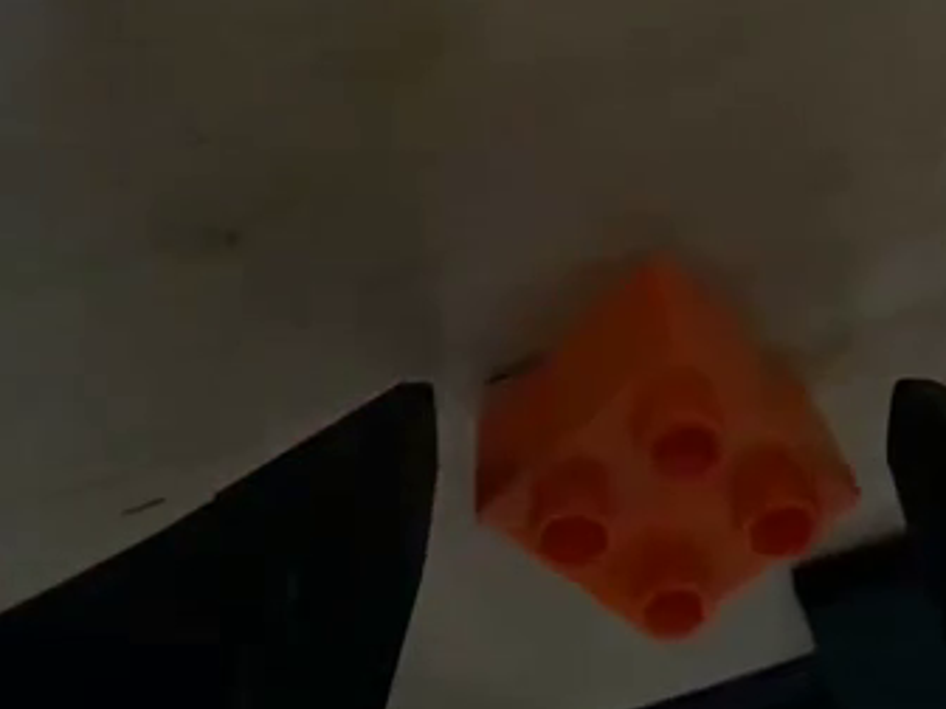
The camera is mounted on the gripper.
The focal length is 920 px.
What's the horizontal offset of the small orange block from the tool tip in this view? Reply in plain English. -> 2 millimetres to the left to line up with the small orange block.
